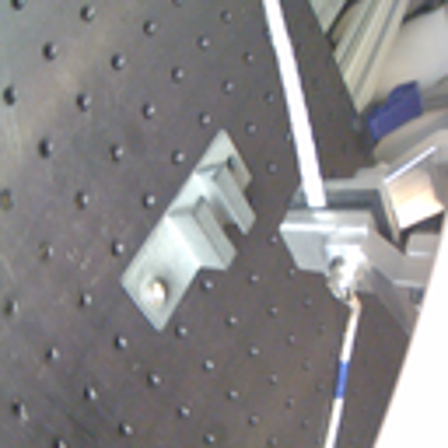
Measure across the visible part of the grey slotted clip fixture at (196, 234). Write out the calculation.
Actual size ≈ 3.8 cm
Opposite edges: (167, 214), (234, 259)
Size in pixels = √((234 - 167)² + (259 - 214)²) = 81 px
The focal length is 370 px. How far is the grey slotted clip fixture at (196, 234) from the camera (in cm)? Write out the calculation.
Distance from the camera = focal length · actual size / size in pixels = 370 · 3.8 / 81 = 17.4 cm
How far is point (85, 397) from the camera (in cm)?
16.5
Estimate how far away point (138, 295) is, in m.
0.179
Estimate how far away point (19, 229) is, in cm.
14.7
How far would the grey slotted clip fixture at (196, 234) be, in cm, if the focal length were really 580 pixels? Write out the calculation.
Distance from the camera = focal length · actual size / size in pixels = 580 · 3.8 / 81 = 27.2 cm
